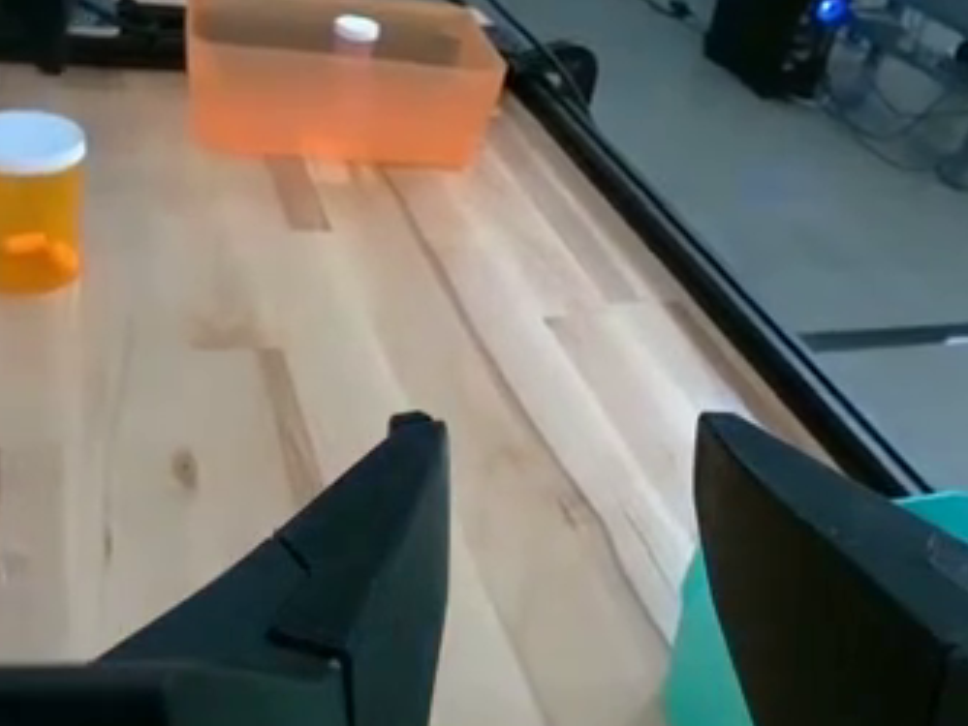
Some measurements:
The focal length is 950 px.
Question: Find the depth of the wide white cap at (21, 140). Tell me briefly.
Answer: Roughly 38.5 centimeters.

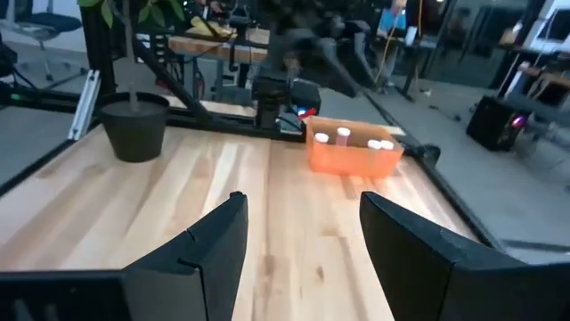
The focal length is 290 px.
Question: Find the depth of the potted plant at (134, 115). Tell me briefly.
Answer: Roughly 46.1 centimeters.

